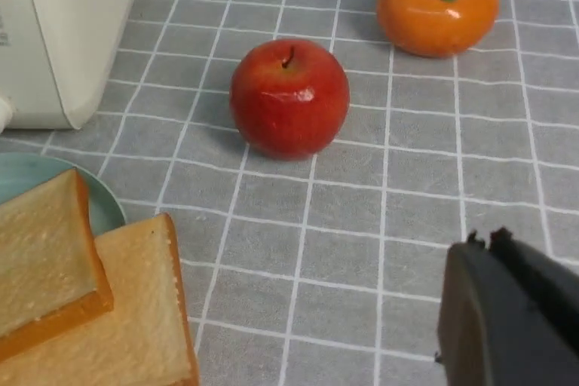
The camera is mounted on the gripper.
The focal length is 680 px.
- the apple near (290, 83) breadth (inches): 3.1
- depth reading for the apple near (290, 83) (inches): 17.0
